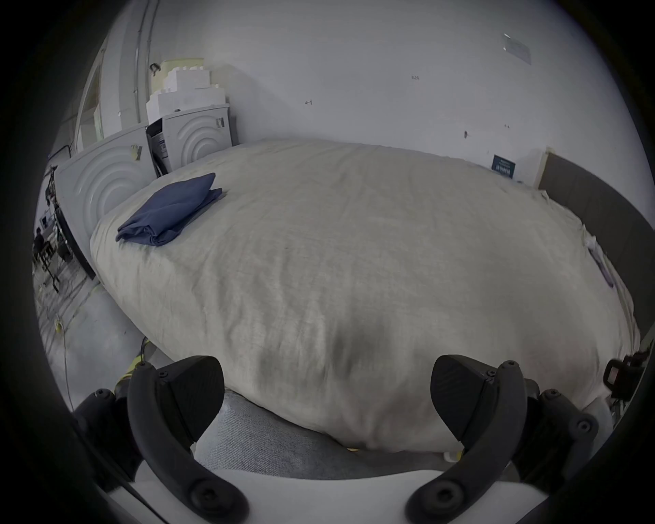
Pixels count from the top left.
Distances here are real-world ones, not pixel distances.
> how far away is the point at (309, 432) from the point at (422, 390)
0.099 meters
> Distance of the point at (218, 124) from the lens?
0.958 meters
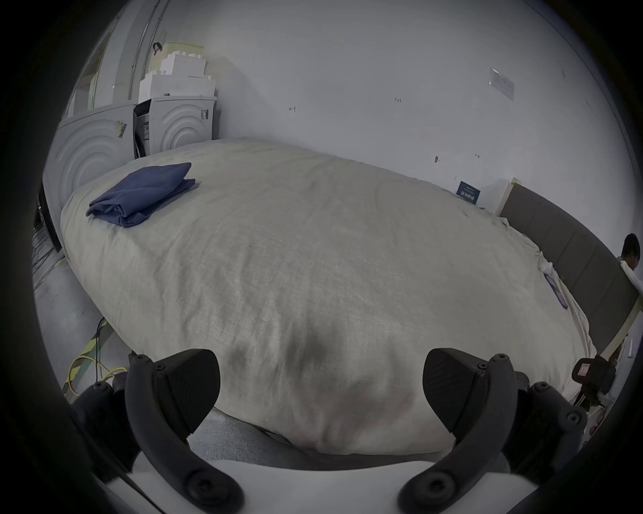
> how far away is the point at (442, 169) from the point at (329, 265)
1.217 meters
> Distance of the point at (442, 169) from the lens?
0.973 meters
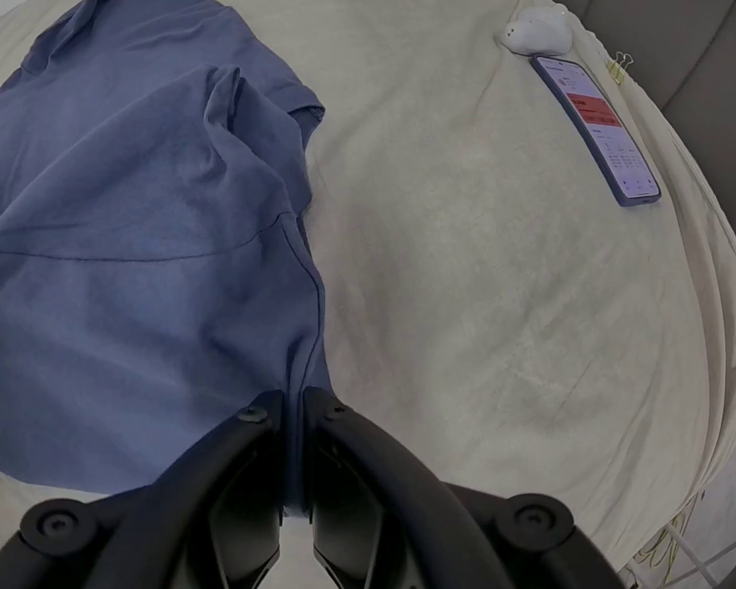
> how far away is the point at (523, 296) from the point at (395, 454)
0.124 meters
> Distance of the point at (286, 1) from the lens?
0.207 meters
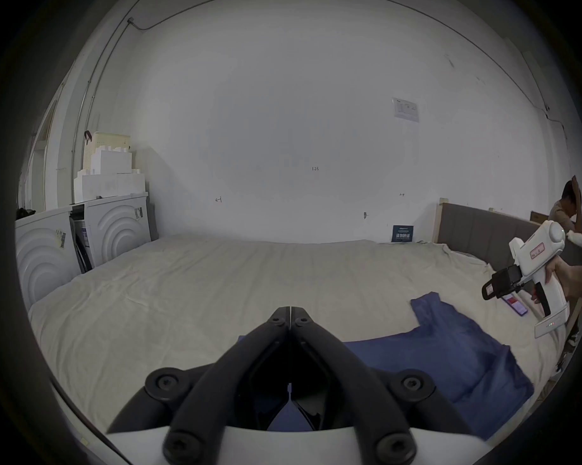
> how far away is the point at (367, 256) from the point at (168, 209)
1.412 meters
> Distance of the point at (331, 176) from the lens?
1.065 meters
